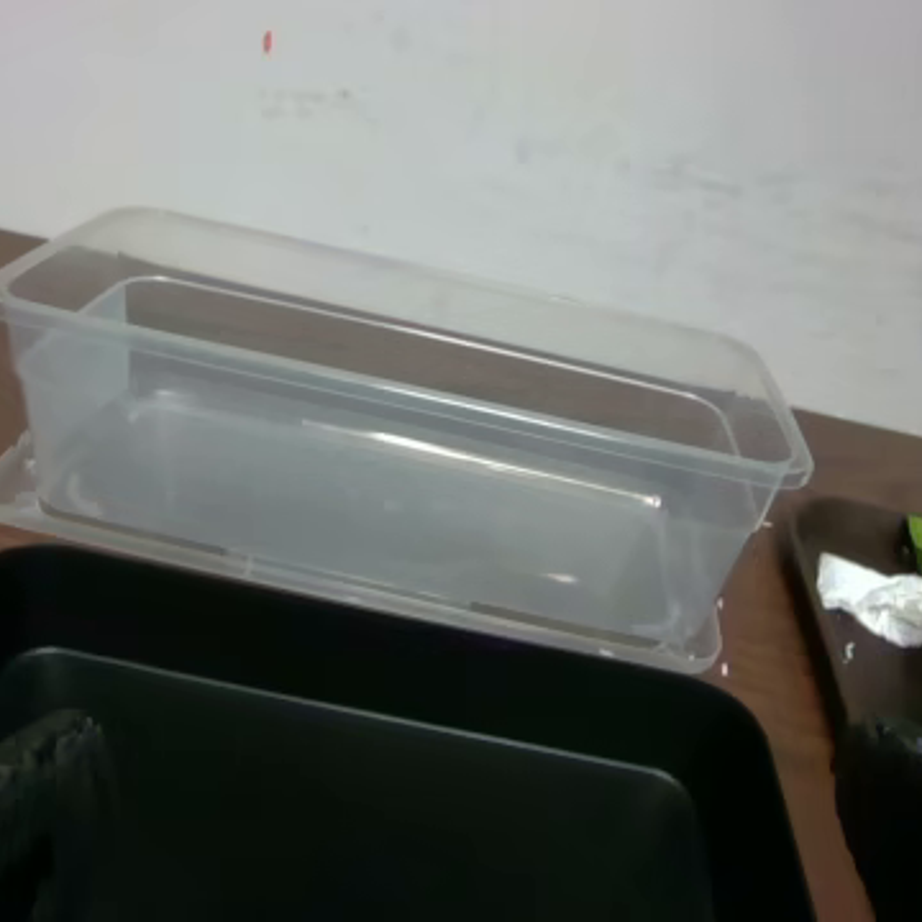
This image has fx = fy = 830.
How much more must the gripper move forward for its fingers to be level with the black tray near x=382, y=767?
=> 137 mm
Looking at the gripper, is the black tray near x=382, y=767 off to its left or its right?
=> left
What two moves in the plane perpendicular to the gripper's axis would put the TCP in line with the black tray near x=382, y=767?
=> left by 30 mm, down by 144 mm
